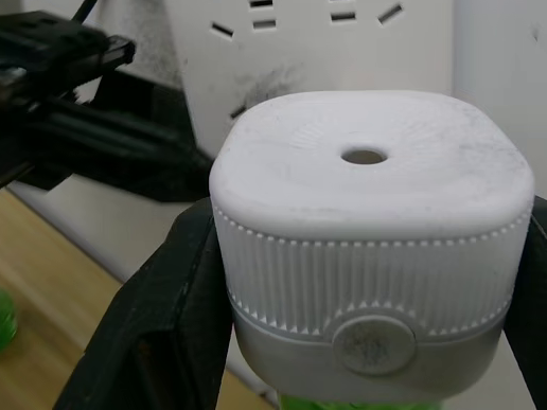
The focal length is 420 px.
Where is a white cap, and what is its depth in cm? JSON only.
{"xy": [373, 209], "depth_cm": 6.0}
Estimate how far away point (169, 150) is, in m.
0.119
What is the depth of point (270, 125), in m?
0.088
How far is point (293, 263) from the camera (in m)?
0.062
